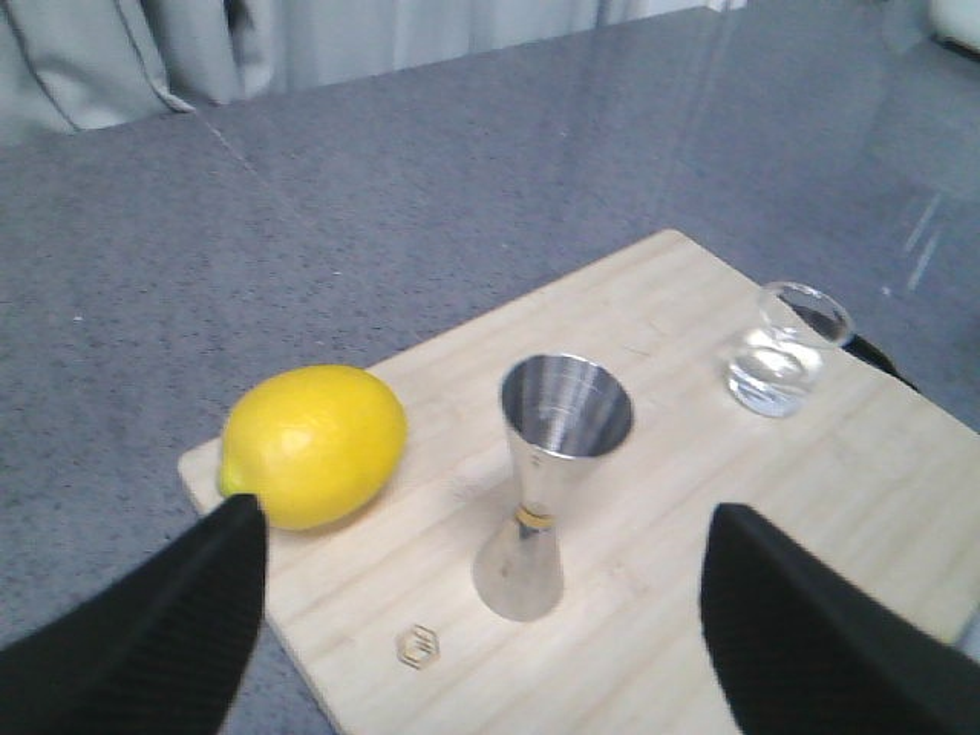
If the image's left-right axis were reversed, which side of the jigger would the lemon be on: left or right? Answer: right
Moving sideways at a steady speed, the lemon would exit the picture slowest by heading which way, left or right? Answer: right
